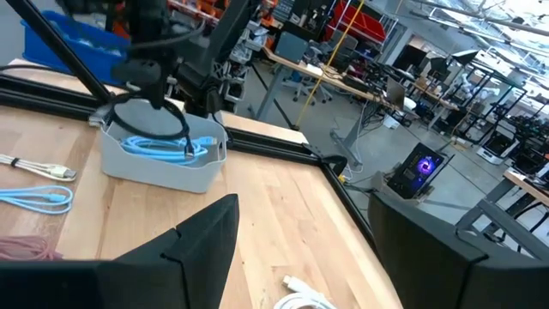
1. Is the point at (98, 243) or the point at (455, 283) the nearer one?
point at (455, 283)
2. Compare the depth of the point at (539, 56) and the point at (250, 99). Which is farther?
point at (539, 56)
3. How far apart are the point at (443, 238) and the point at (455, 283) in real space, point to point, in cm?
1.0
4. In this picture, how far from the camera is the point at (328, 250), in cm?
51.8
5. Which is further into the scene, the point at (443, 238) or the point at (509, 180)?
point at (509, 180)
6. Please compute the straight-line distance between the point at (539, 56) and the point at (98, 243). Give it in cm.
612.4
